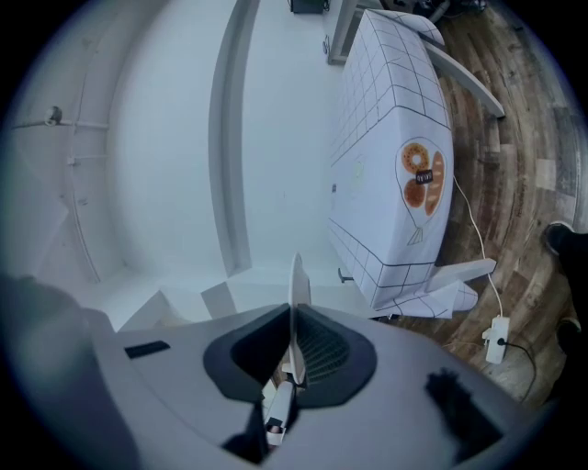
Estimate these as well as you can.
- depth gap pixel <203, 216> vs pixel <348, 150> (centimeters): 24.4
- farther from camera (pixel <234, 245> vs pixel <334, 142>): pixel <234, 245>
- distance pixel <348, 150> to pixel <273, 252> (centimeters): 73.0
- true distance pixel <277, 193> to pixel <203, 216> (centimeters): 44.0
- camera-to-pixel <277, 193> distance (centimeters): 79.3
